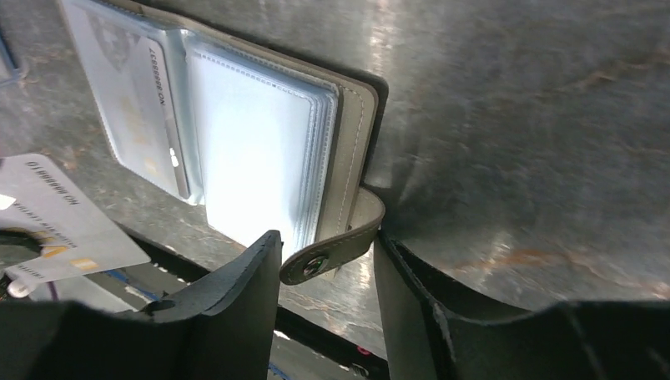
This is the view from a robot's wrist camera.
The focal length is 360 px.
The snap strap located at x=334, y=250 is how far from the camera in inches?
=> Roughly 5.0 in from the viewpoint.
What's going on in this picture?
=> A dark two-fingered gripper is at the snap strap of an open card holder with clear plastic sleeves, lying on a dark stone-look surface with other items at the left.
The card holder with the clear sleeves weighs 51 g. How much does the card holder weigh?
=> The card holder weighs 51 g.
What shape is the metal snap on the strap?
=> Round
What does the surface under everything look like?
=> It's dark grey and mottled, with rusty brown vein-like streaks.
